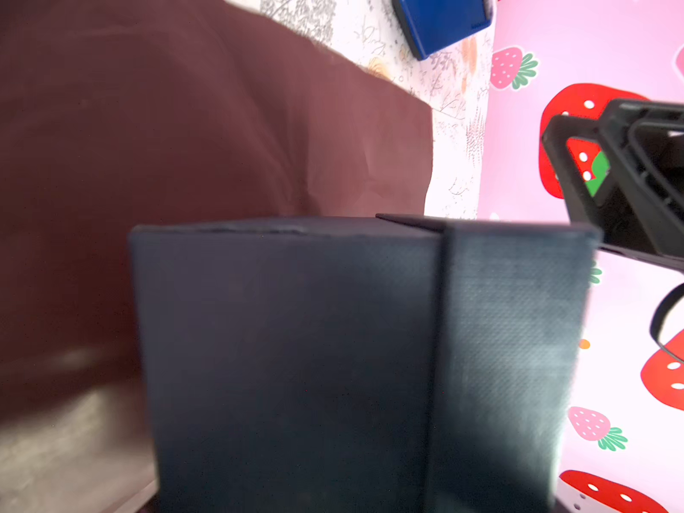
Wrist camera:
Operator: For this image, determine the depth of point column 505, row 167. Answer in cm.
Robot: about 56.0 centimeters
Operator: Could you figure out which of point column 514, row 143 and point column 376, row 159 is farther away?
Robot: point column 514, row 143
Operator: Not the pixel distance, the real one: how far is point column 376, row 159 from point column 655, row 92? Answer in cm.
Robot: about 51.3 centimeters
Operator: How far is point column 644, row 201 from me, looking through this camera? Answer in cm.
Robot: about 13.3 centimeters
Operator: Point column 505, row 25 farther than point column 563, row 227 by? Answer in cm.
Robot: about 50.0 centimeters
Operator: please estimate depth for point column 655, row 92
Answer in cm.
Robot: about 43.0 centimeters
